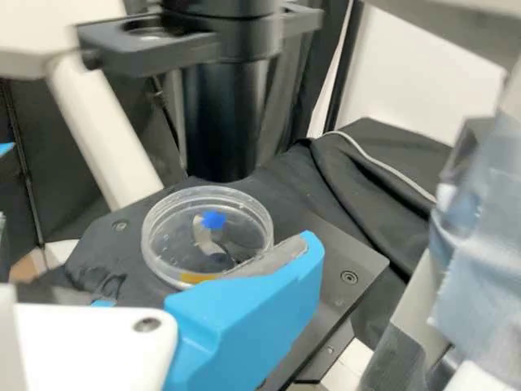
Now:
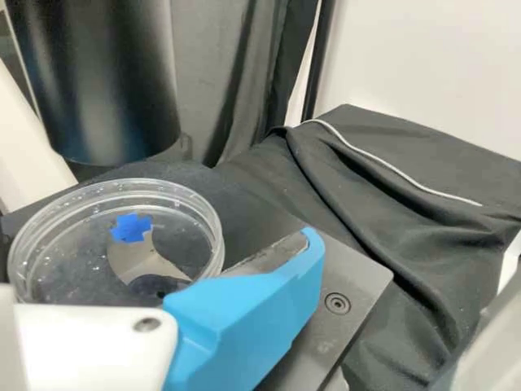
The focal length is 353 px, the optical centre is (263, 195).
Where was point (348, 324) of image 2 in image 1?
[356, 291]
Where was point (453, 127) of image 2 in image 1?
hidden
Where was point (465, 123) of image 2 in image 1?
hidden
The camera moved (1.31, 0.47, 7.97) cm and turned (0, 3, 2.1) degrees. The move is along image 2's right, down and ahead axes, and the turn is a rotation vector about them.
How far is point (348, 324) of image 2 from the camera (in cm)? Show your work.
Same point in image 1: (356, 291)
Lens distortion: small
Without the rotation = (356, 291) rotated by (0, -3, -2.1) degrees = (340, 287)
Disparity in y = 287 − 324 = -37 px
Pixels from centre = 287 − 195 = 92 px
Depth = (focal length × move down − pixels from centre × move ahead) / disparity = (353 × 0.47 − 92 × 7.97) / (-37) = (165.91 − 733.24) / (-37) = -567.33 / (-37) = 15.3 cm
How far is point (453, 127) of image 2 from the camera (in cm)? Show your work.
Same point in image 1: hidden, so can't triangulate
Depth ≈ 63.0 cm
